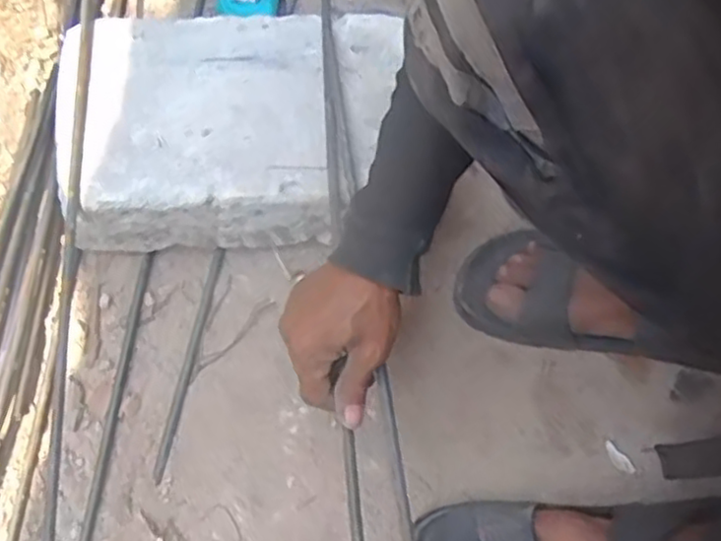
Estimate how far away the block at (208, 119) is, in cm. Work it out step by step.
Edge pixels: (55, 110), (386, 110)
Real size ≈ 30.2 cm
Apparent size = 386 - 55 = 331 px
Focal length ≈ 710 px
Distance from the camera = focal length · real size / apparent size = 710 · 30.2 / 331 = 64.8 cm
